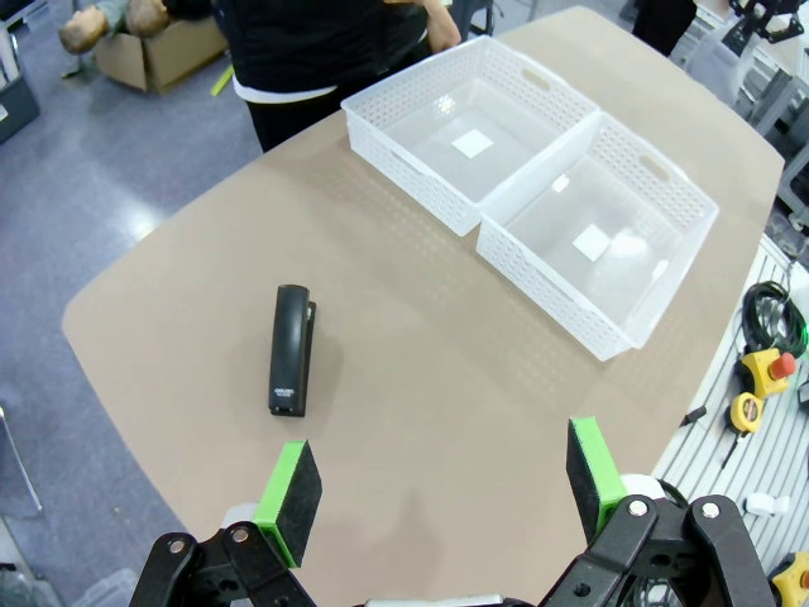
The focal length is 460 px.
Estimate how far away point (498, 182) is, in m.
0.569
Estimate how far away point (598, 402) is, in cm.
45.6
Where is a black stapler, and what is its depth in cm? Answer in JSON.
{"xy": [293, 328], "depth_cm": 40.1}
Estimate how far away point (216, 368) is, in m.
0.430
